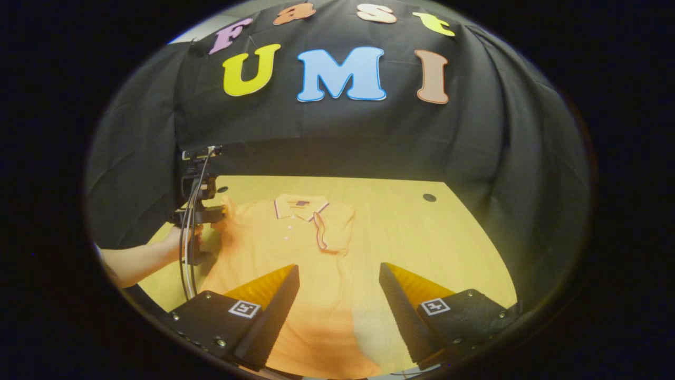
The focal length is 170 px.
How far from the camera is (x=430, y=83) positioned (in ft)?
1.48

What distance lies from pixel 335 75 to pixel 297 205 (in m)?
0.57

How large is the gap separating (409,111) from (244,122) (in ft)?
2.32

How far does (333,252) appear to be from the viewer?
35.9 centimetres

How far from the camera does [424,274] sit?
30.0cm

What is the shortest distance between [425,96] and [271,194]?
29.14 inches

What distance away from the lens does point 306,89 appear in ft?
1.75

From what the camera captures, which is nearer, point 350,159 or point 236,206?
point 236,206

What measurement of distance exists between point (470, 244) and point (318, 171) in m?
0.64

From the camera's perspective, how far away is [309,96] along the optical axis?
21.60 inches

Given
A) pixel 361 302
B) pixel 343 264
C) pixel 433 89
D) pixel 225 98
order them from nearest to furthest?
pixel 361 302 < pixel 343 264 < pixel 433 89 < pixel 225 98

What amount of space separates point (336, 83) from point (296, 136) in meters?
0.29

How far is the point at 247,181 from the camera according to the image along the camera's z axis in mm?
685

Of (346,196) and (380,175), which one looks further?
(380,175)

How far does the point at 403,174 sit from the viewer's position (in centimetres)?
68.7

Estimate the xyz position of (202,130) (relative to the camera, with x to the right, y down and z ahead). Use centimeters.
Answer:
(-71.3, -38.2, 60.0)

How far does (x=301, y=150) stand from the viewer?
2.182ft

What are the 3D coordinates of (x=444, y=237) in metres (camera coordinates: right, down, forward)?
(0.300, 0.137, 0.393)

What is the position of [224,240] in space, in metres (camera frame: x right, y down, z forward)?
(-0.304, 0.141, 0.361)

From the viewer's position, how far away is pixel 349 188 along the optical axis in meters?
0.63

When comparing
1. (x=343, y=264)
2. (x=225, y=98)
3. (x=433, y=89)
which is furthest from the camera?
(x=225, y=98)

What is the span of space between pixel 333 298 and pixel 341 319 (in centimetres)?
5.1
